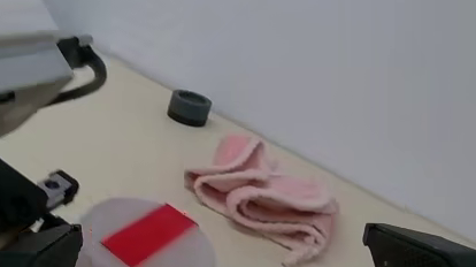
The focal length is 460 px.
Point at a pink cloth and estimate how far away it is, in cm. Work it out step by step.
Pixel: (290, 210)
Edge pixels: (214, 157), (328, 243)
Size in pixels = sqrt((328 - 214)^2 + (243 - 157)^2) = 143 px
Real size: about 16.1 cm
Distance from the camera = focal length * real size / size in pixels = 460 * 16.1 / 143 = 51.8 cm
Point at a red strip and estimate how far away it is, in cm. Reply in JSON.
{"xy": [152, 233], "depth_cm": 13.0}
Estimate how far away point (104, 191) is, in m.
0.462
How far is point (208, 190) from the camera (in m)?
0.505
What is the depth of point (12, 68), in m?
0.112
